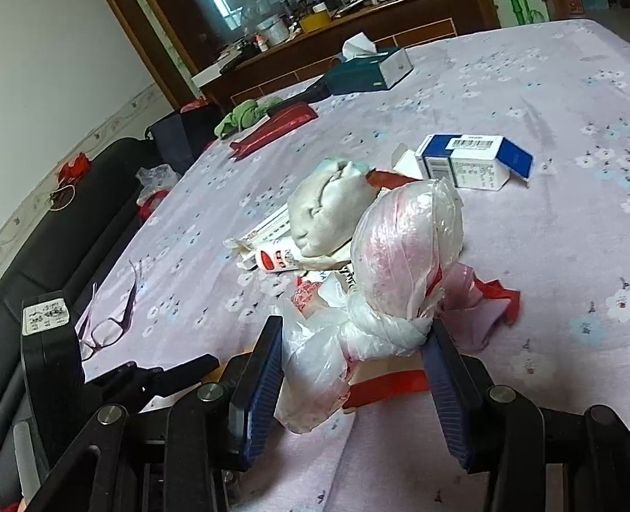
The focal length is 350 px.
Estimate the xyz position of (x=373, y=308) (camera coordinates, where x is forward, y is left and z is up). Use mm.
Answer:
(108, -18, -17)

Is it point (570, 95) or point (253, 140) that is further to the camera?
point (253, 140)

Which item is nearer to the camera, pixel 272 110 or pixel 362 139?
pixel 362 139

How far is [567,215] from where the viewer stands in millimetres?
207

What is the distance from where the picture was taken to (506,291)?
189mm

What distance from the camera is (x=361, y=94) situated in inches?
22.32

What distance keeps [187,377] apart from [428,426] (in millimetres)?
169

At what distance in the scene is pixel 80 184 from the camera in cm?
123.7

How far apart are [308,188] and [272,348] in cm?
14.4

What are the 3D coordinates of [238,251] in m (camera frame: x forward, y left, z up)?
(0.386, 0.086, 0.005)

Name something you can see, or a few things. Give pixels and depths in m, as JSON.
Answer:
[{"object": "knotted plastic bag", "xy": [394, 292], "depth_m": 0.104}]

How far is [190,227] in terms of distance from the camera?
508 mm

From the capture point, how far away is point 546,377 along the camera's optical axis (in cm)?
14.9

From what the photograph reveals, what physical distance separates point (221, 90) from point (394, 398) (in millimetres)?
1505

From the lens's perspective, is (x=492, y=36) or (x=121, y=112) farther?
(x=121, y=112)

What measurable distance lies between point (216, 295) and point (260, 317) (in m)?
0.079

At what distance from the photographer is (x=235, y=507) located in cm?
17.4

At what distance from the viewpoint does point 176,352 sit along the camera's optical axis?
0.321 metres
